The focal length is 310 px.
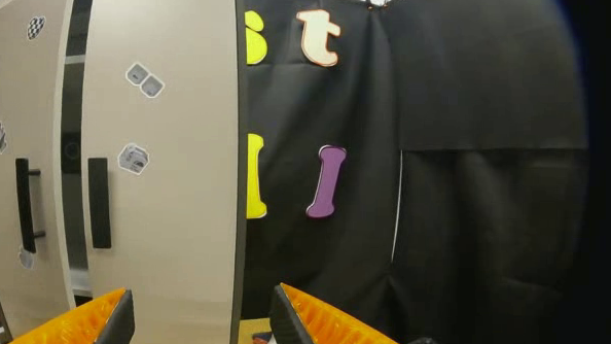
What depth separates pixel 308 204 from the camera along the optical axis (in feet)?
3.54

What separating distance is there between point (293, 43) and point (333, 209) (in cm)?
66.9

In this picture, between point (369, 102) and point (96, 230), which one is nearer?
point (96, 230)

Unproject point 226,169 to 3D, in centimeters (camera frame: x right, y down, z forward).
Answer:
(-11.6, -0.4, 45.1)

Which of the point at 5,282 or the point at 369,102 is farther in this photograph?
the point at 369,102

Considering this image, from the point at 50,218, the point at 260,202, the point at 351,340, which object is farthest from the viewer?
the point at 260,202

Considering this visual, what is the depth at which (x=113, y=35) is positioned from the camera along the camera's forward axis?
0.36 metres

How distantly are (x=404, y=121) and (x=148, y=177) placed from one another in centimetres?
103.1

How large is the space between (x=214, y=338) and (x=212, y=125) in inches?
16.51

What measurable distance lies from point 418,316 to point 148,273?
113.9cm

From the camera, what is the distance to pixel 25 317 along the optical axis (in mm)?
314

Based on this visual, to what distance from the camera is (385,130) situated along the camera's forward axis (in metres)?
1.18

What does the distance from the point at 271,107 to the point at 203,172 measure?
597 millimetres

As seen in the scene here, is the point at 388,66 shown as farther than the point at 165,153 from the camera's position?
Yes

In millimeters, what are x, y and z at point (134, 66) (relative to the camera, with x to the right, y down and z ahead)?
(-232, -179, 375)

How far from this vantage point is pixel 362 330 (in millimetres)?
109

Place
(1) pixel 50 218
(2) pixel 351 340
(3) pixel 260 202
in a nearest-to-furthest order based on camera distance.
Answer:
(2) pixel 351 340 → (1) pixel 50 218 → (3) pixel 260 202

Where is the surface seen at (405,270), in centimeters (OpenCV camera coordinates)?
(46.1, 44.1, 119.7)

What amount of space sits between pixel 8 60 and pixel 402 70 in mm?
1239

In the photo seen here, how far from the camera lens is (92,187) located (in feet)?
1.15

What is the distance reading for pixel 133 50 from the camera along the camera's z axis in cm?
37.2

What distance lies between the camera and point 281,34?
97.3 centimetres

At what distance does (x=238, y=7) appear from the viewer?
0.44m
